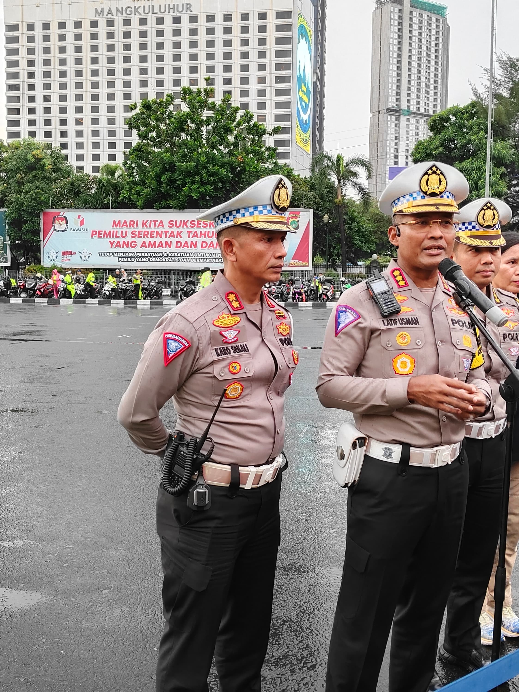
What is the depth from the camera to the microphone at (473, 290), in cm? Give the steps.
Edges: (441, 261), (504, 323)
Actual size across the line of sight ≈ 29.3 cm
Size in pixels = √((504 - 441)² + (323 - 261)²) = 88 px
Focal length ≈ 700 px
Distance = focal length × actual size / size in pixels = 700 × 29.3 / 88 = 233.1 cm
